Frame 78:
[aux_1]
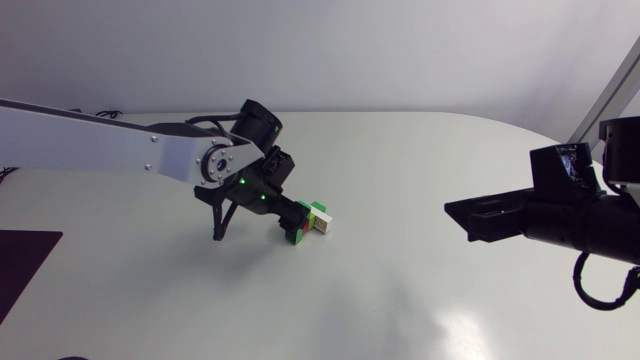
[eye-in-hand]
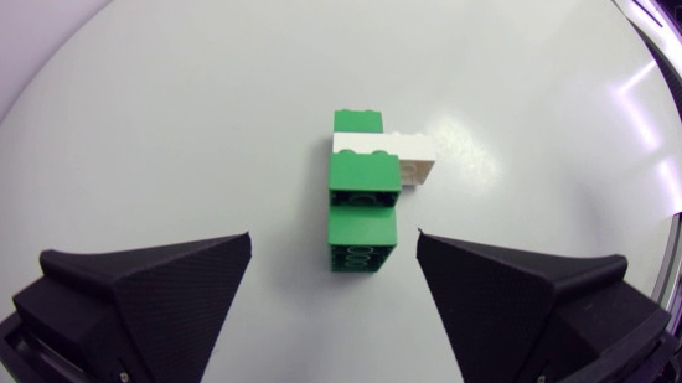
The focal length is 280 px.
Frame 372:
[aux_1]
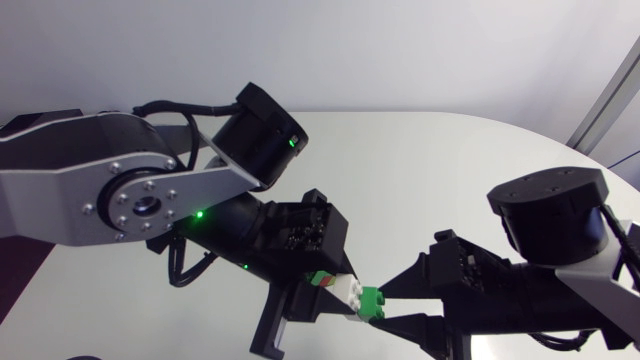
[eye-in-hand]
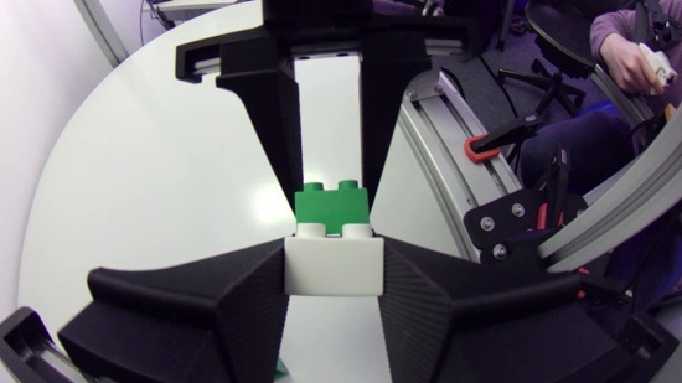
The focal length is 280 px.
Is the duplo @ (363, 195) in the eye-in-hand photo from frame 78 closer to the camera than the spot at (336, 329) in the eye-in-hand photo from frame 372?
Yes.
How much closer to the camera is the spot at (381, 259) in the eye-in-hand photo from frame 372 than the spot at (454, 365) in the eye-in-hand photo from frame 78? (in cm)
7.3 cm.
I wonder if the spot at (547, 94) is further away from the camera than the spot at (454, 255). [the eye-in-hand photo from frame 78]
Yes.
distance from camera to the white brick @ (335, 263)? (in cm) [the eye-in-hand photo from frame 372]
9.1 cm.
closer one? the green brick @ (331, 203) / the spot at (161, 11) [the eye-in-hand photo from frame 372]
The green brick @ (331, 203).
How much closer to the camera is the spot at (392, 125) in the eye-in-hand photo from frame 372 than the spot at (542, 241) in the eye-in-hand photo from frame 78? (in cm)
6.7 cm.
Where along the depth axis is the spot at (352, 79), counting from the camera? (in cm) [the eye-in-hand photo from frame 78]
22.2 cm.
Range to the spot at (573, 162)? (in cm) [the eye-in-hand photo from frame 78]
20.5 cm.
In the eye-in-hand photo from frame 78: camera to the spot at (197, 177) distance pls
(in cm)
19.8 cm.
